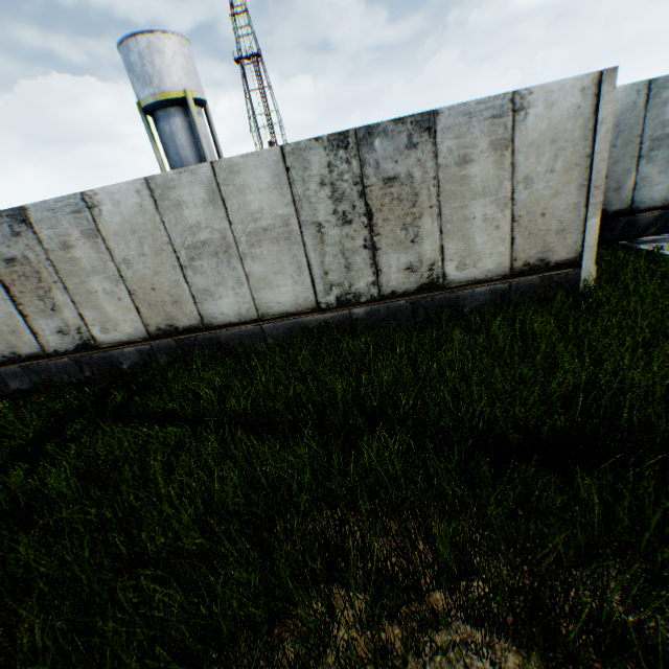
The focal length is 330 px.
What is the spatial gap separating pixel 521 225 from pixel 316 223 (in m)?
3.61

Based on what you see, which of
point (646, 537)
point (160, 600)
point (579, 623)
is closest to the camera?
point (579, 623)

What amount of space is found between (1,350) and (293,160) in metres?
7.57

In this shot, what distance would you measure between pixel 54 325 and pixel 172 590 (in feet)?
22.2

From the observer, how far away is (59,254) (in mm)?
6383

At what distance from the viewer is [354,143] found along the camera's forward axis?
544 centimetres

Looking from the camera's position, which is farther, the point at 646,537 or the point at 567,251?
the point at 567,251

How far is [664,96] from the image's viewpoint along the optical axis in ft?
25.3

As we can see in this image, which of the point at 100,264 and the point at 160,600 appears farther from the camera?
the point at 100,264

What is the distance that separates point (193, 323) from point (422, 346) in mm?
4596

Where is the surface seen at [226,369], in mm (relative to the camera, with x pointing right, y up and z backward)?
(-1852, -599, -5727)

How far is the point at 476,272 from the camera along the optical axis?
246 inches

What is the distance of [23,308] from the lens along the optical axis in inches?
271

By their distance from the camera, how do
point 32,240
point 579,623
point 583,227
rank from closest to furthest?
point 579,623 → point 583,227 → point 32,240

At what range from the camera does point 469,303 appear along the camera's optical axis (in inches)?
255

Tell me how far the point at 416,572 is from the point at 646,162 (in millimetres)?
10915

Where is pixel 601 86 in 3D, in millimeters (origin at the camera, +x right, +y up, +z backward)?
(3980, 3699, -4984)

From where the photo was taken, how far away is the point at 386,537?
315cm

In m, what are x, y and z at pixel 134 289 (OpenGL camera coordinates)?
(-3.96, 0.90, -6.62)

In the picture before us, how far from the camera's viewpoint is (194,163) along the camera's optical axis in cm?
2189

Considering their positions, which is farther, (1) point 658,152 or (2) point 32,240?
(1) point 658,152

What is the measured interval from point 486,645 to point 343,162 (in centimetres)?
602

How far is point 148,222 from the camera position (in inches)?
239
